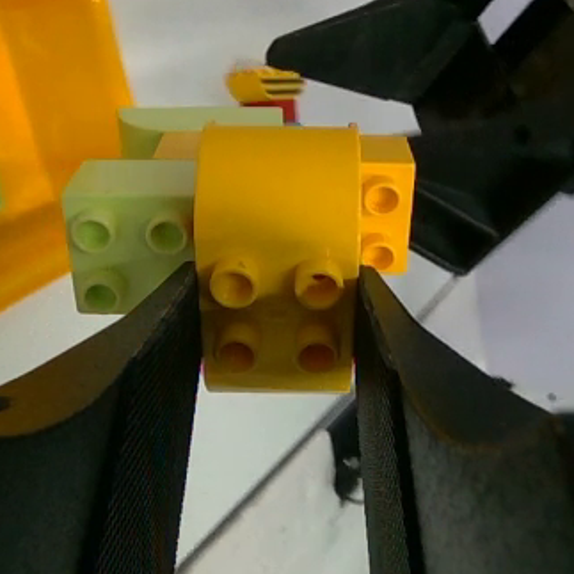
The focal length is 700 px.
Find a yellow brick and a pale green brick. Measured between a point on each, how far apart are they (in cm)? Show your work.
Yellow brick: pixel (281, 214), depth ≈ 12.9 cm
Pale green brick: pixel (121, 237), depth ≈ 14.2 cm
Gap across the image ≈ 3.4 cm
Depth gap = 14.2 - 12.9 = 1.3 cm
Distance = sqrt(gap across the image^2 + depth gap^2) = sqrt(3.4^2 + 1.3^2) = 3.6 cm
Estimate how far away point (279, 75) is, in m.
0.53
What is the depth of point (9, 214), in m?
0.38
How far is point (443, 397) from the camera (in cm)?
8.0
